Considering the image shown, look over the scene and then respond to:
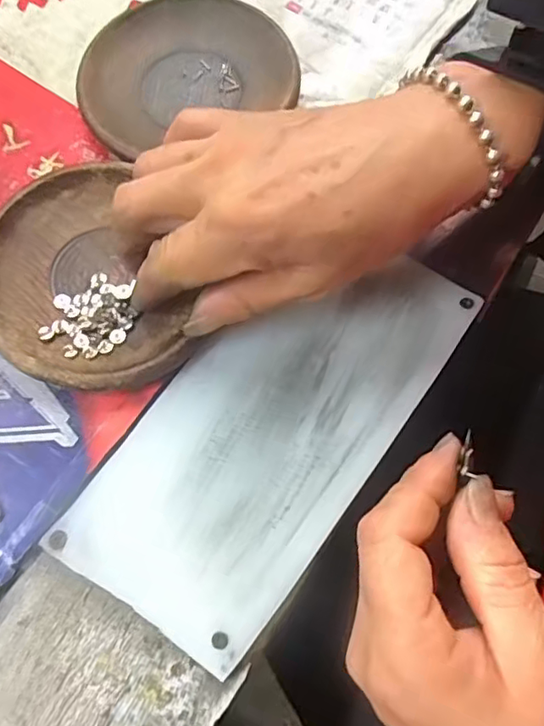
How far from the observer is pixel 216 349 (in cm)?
25.7

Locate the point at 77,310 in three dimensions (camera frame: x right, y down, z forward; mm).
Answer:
(-90, -24, 266)

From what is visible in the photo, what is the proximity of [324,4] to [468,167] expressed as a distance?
0.199 m

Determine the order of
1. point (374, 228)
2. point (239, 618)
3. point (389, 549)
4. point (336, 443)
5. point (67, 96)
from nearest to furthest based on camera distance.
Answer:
point (389, 549)
point (374, 228)
point (239, 618)
point (336, 443)
point (67, 96)

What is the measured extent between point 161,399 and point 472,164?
0.153 m

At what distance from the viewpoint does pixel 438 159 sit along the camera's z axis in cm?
20.0

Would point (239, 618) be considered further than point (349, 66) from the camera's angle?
No

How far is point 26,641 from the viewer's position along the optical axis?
0.229 metres

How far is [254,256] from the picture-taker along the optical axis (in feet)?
0.658

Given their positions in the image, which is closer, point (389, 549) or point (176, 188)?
point (389, 549)

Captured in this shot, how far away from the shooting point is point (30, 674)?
0.738ft

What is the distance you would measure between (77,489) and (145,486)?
29 mm

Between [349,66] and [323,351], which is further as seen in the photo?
[349,66]

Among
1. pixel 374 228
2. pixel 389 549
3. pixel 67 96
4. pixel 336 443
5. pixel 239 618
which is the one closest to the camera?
pixel 389 549

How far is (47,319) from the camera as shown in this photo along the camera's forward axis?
263 mm

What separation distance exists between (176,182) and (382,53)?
185mm

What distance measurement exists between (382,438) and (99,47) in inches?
9.95

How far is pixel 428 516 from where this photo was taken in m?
0.179

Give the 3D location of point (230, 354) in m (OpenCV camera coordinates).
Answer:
(-0.019, -0.004, 0.257)

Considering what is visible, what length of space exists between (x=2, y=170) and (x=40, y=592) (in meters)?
0.209

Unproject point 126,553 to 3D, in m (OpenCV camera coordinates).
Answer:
(-0.059, 0.077, 0.232)

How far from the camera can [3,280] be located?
26.7cm

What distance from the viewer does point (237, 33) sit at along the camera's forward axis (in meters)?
0.314
